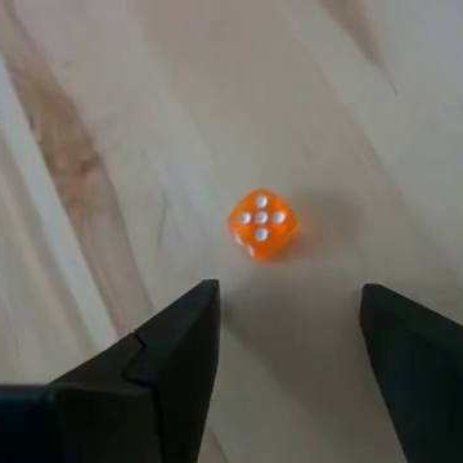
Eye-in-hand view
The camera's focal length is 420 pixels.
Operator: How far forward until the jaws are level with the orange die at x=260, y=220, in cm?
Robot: Approximately 0.9 cm.
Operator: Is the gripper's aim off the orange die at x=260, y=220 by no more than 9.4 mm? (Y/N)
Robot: N.
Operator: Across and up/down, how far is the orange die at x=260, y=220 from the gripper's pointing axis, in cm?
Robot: Left by 0.8 cm / up by 2.1 cm.
